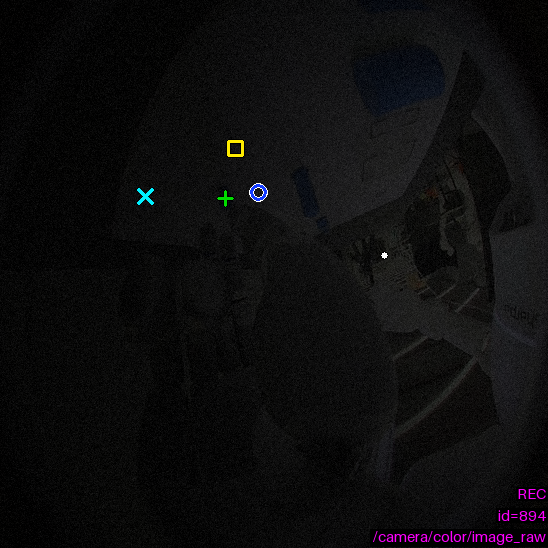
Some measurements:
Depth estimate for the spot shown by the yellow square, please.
10.5 centimeters
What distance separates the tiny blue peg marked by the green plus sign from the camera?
13.1 centimeters
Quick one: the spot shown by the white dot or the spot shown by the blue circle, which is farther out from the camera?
The spot shown by the white dot
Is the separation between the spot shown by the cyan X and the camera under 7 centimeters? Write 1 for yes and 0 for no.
0
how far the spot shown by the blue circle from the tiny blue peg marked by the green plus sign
4.8 centimeters
